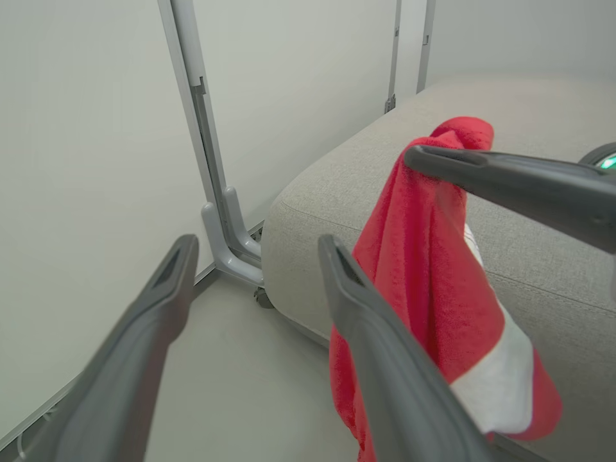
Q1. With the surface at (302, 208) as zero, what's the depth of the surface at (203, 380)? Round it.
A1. About 12 cm

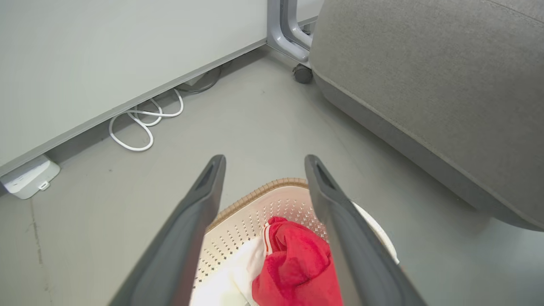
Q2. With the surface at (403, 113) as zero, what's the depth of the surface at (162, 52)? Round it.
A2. About 9 cm

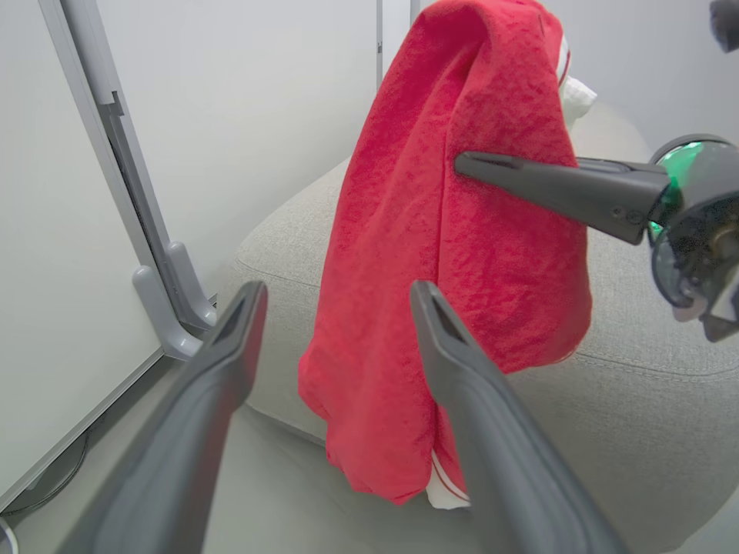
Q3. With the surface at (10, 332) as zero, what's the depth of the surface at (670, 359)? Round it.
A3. About -14 cm

